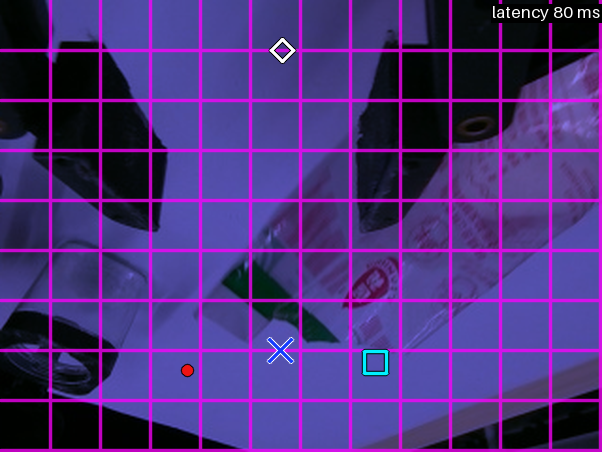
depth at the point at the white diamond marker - 7.9 inches.
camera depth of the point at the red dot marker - 17.3 inches.
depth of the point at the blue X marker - 15.5 inches.
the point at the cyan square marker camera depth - 15.5 inches.
